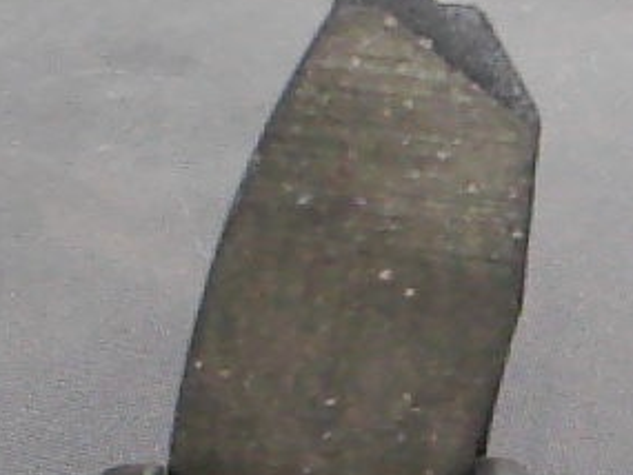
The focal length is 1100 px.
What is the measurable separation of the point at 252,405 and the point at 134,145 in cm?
57.4

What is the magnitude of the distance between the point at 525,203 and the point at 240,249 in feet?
0.102

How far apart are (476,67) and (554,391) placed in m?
0.388

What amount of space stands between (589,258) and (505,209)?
0.464m

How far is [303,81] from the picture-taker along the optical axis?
0.397 feet

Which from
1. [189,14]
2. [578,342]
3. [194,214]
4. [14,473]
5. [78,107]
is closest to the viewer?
[14,473]

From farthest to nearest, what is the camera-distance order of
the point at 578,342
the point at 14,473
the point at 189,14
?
the point at 189,14 > the point at 578,342 > the point at 14,473

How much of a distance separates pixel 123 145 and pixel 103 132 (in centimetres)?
2.4

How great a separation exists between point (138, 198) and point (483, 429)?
0.527 metres

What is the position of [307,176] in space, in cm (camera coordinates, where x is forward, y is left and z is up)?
(11.8, 0.1, 0.7)

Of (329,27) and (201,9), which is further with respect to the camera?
(201,9)

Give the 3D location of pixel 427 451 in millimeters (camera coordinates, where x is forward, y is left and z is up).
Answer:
(115, -12, -23)

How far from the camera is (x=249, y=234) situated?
118mm

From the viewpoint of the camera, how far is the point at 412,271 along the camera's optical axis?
118 mm

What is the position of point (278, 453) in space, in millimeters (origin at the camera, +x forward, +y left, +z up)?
(116, 4, -23)

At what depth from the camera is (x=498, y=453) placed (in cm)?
46.4

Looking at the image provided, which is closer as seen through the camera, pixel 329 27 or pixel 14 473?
pixel 329 27

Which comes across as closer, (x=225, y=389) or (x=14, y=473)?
(x=225, y=389)

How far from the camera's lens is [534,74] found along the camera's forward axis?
2.393ft

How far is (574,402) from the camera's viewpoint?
48.5 centimetres

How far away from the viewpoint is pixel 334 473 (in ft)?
0.377

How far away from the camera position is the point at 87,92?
73.6 cm

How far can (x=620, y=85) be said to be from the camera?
0.712 metres
